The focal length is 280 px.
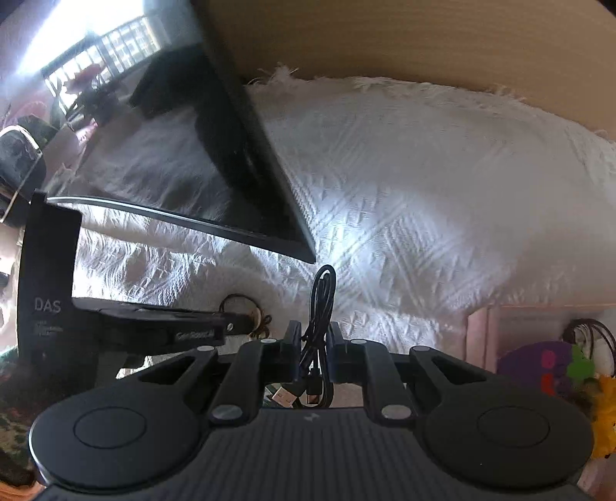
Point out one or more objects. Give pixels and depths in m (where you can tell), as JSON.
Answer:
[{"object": "coiled black USB cable", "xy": [322, 305]}, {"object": "cardboard wall", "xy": [424, 39], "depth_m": 0.139}]

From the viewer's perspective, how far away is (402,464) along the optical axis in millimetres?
41

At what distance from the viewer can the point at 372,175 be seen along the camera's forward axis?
0.664 feet

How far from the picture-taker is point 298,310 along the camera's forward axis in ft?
0.803

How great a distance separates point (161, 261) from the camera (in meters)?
0.272

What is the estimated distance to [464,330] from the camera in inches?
7.92

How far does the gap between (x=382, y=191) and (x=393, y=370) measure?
0.160 metres

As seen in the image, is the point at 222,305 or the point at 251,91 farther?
the point at 222,305

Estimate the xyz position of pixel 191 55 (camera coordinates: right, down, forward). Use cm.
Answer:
(-3.7, -6.3, 6.5)

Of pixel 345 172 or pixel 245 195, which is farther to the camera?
pixel 345 172

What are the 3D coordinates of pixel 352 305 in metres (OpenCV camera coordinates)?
(0.034, 0.035, 0.231)

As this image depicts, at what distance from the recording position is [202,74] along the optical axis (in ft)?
0.237

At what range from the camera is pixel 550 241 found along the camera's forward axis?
160 millimetres

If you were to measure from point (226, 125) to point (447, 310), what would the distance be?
0.199 meters

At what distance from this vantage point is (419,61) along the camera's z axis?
156 mm

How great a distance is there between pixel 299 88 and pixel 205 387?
201 millimetres

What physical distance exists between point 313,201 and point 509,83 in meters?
0.187

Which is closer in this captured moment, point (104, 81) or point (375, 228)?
point (104, 81)
